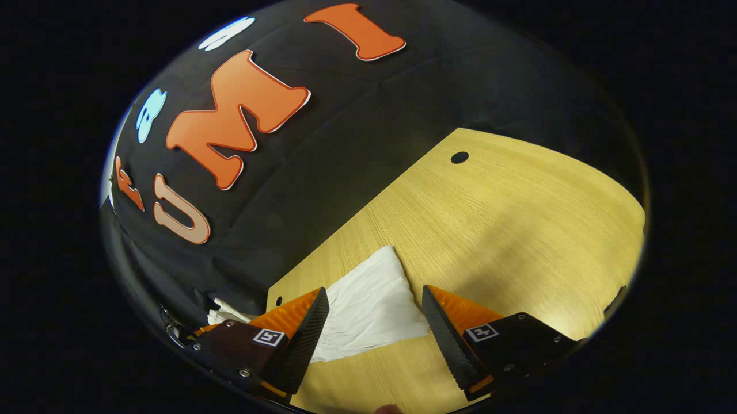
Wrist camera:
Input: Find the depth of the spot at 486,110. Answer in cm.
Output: Looking through the camera, the spot at 486,110 is about 45.9 cm away.
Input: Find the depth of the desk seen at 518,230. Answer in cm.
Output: Looking through the camera, the desk seen at 518,230 is about 23.5 cm away.
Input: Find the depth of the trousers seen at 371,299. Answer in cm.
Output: Looking through the camera, the trousers seen at 371,299 is about 31.2 cm away.
